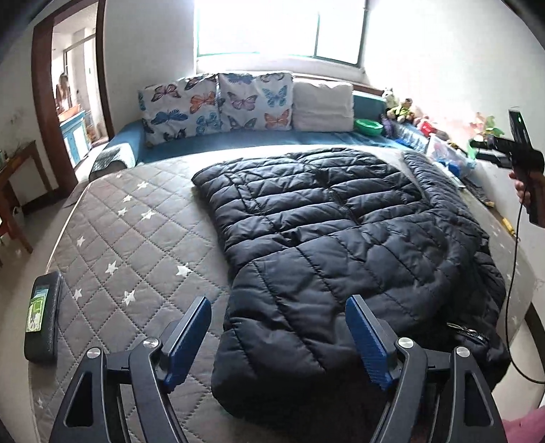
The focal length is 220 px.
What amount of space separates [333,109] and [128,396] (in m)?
2.255

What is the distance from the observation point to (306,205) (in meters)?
0.368

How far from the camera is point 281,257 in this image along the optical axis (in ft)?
0.762

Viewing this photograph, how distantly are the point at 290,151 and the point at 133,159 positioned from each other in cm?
115.9

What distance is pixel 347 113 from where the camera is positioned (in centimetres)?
189.9

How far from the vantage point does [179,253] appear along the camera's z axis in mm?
325

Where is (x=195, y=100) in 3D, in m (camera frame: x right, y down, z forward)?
(-0.626, -0.996, 1.509)

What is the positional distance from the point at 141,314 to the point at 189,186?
0.999ft

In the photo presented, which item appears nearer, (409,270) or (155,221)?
(409,270)

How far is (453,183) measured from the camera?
1.961ft

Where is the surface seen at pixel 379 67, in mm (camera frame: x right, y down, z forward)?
(1383, -2088, 2109)

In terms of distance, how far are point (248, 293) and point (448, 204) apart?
1.682 feet

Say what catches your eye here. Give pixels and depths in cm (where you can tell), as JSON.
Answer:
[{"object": "doorway", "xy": [74, 98]}, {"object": "grey quilted mattress", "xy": [134, 223], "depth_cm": 37.4}, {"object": "green bowl", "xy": [369, 126], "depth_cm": 192.5}, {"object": "dark navy puffer jacket", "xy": [330, 223], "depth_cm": 33.7}, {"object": "dark case", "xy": [42, 312]}]

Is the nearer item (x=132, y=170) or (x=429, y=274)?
(x=429, y=274)

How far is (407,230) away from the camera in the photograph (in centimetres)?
27.2

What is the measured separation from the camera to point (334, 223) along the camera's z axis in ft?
1.117

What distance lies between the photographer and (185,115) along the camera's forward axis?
1.545 meters
